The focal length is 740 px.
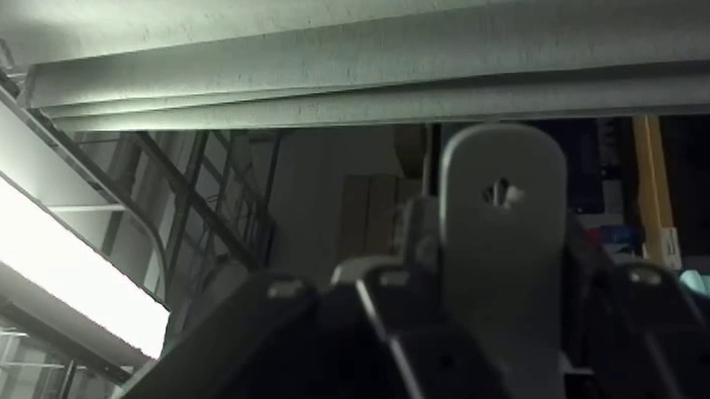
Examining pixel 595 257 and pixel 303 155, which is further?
pixel 303 155

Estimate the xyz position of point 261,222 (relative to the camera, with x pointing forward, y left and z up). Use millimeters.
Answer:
(4152, 526, -127)

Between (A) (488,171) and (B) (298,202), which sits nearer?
(A) (488,171)

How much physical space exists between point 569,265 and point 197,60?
1769 millimetres

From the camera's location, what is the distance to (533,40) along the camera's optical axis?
5.114 feet

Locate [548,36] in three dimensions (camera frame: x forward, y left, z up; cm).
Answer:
(154.9, -40.8, 34.4)

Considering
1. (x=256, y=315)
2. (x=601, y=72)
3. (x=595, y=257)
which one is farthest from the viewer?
(x=601, y=72)

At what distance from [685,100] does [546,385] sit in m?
1.598

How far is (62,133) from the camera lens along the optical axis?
2378mm

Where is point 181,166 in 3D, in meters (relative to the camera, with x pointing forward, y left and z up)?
(3.262, 0.769, 0.149)

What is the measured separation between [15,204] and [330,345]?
1946 mm

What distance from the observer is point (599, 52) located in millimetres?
1525

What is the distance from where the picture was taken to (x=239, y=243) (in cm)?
378.0

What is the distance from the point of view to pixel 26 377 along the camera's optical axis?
9.396 feet

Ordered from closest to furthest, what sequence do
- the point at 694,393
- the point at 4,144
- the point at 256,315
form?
the point at 694,393 → the point at 256,315 → the point at 4,144

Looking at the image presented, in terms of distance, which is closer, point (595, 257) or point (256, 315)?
point (256, 315)

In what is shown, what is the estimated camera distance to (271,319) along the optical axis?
11.5 cm

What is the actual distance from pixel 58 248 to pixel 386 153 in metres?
2.448

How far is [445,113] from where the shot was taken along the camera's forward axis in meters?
1.773

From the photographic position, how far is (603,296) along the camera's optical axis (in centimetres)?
13.4

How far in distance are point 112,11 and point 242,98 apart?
375mm

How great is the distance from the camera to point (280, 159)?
446.2cm
